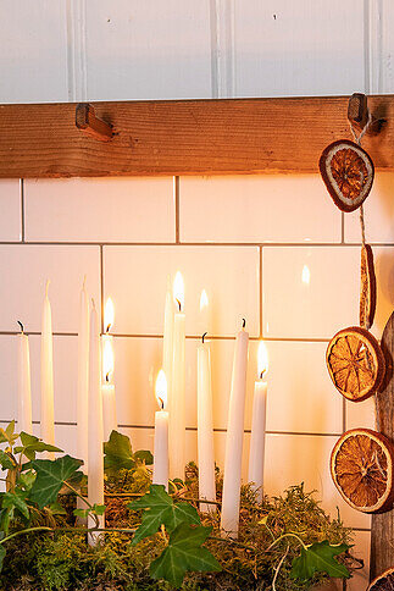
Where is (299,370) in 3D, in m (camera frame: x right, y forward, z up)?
(0.10, 1.25, -0.07)

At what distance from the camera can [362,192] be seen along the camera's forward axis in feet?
3.82

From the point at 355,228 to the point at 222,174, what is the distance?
5.3 inches

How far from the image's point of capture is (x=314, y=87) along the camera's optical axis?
1.25 meters

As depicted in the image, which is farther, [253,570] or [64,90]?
[64,90]

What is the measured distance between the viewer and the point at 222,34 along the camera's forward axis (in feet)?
4.19

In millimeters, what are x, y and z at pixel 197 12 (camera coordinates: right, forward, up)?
(0, 1286, 262)

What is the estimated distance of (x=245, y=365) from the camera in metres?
1.11

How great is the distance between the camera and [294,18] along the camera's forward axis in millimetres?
1254

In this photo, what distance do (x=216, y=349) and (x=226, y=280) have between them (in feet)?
0.22

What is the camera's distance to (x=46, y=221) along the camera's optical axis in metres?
1.34

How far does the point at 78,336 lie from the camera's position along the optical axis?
4.35 ft

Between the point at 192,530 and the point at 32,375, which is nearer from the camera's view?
the point at 192,530

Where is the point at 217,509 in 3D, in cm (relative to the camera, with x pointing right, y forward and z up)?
(2, 111, -18)

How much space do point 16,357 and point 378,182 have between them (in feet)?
1.33

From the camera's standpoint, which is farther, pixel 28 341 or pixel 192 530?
pixel 28 341

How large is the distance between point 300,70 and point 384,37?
0.27ft

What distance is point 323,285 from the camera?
1241 mm

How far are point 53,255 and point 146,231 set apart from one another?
10 centimetres

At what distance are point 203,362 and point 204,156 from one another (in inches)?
9.0

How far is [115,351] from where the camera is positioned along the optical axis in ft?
4.33
